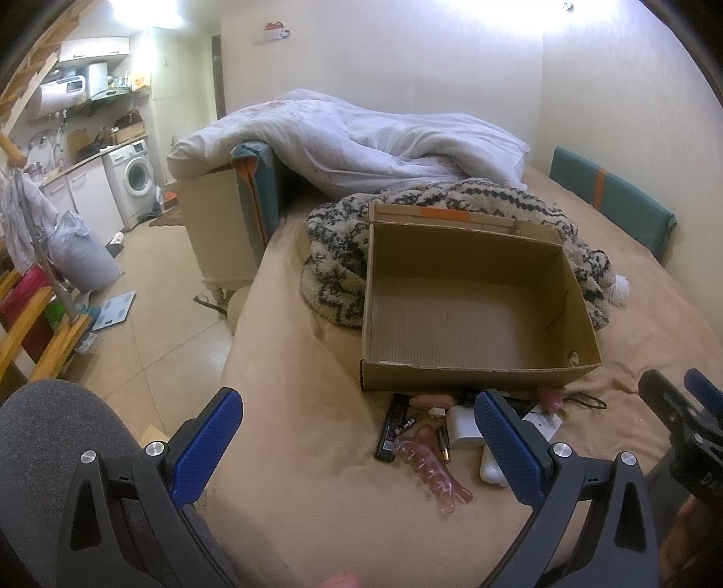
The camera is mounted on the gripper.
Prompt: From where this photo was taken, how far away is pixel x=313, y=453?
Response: Roughly 0.260 m.

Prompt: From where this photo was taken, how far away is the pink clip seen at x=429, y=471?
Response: Roughly 0.244 m.

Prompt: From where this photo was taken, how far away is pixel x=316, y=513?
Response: Roughly 0.211 m.

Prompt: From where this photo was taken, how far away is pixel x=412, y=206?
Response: Roughly 0.500 m.

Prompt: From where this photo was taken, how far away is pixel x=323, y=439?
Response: Roughly 0.273 m.

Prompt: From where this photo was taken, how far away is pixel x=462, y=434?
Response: Roughly 0.254 m.

